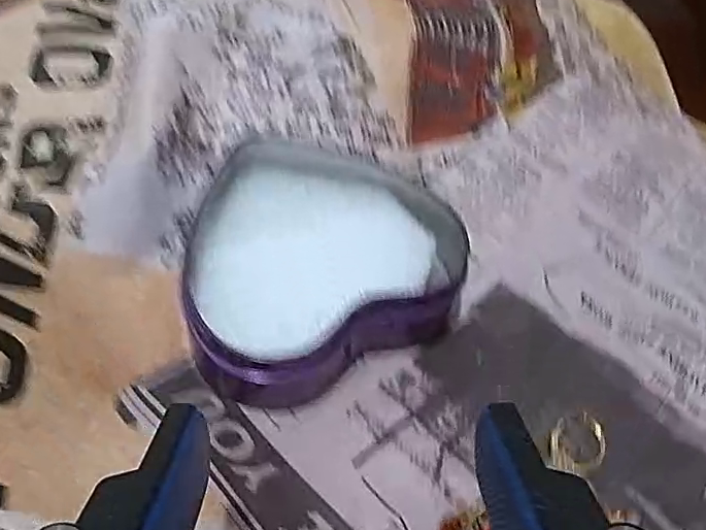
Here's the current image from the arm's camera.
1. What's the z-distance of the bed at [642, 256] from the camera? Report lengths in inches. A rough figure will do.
I'd say 10 inches.
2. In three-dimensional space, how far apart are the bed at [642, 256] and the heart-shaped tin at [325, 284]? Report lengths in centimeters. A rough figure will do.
Around 14 centimeters.
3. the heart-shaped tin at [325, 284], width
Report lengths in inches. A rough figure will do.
Looks like 4 inches.
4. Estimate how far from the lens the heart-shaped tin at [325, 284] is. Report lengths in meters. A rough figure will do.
Depth: 0.21 meters.
